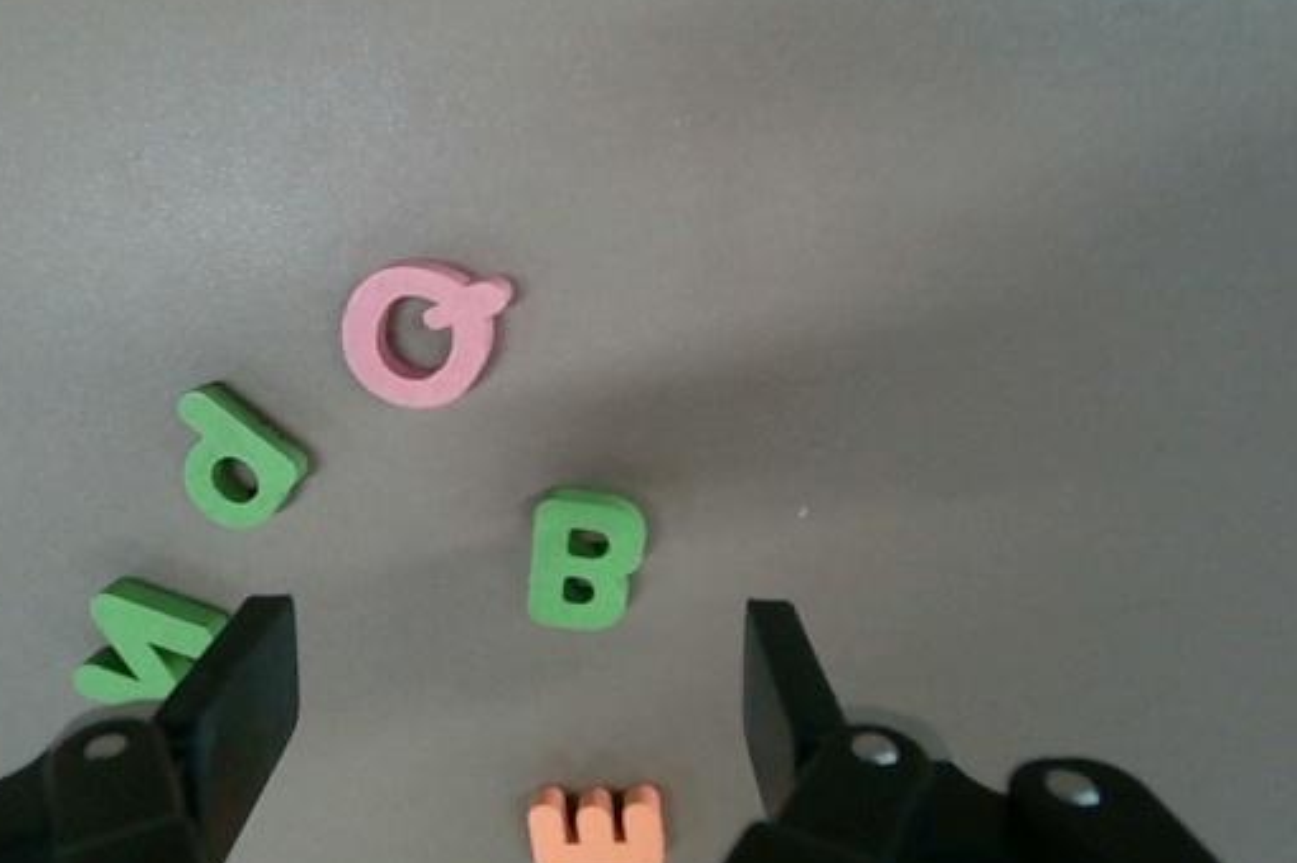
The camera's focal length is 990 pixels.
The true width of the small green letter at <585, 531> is 0.024 meters.
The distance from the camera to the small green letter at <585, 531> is 0.228 meters.
